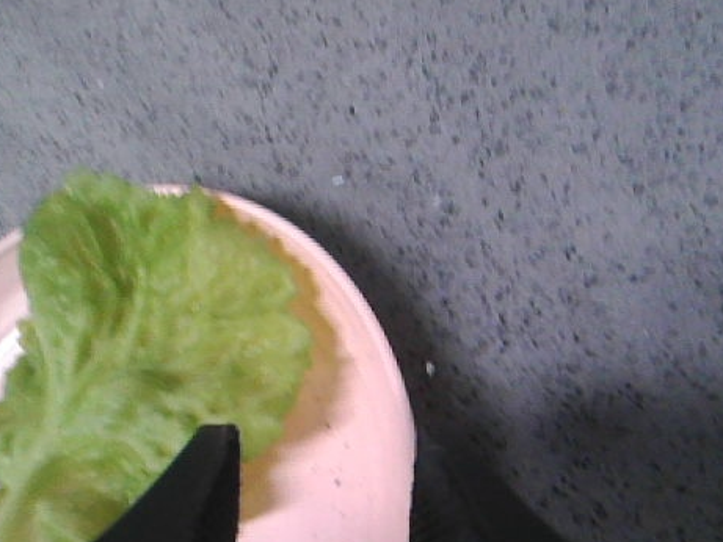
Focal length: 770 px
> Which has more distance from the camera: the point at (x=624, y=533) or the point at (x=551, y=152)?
The point at (x=551, y=152)
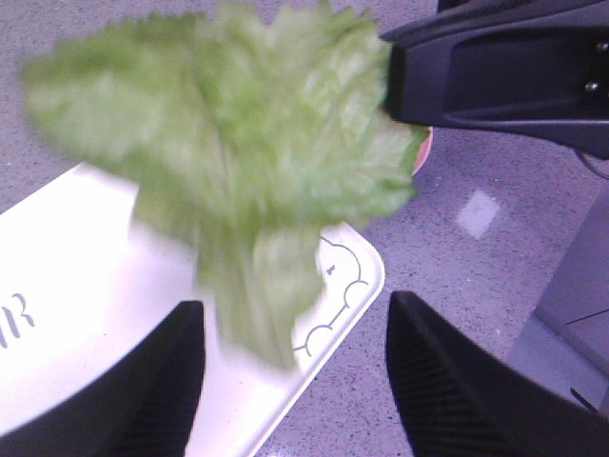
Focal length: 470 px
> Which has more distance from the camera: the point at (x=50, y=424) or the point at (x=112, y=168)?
The point at (x=112, y=168)
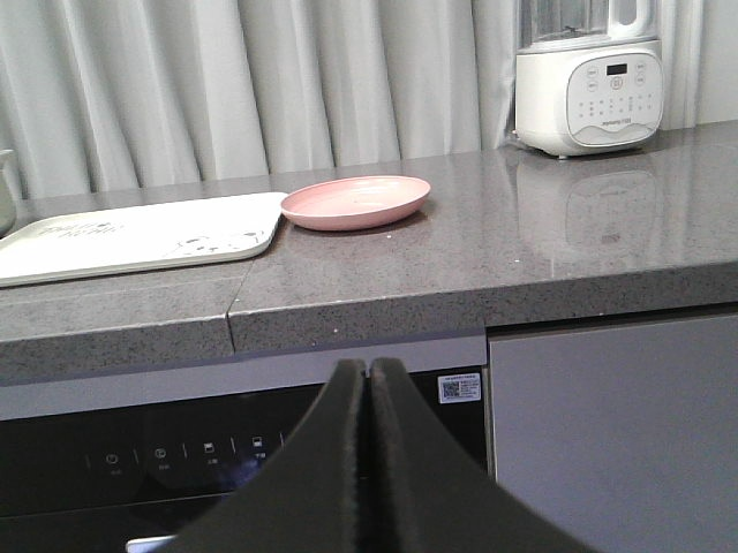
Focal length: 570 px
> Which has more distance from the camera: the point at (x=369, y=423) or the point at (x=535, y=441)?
The point at (x=535, y=441)
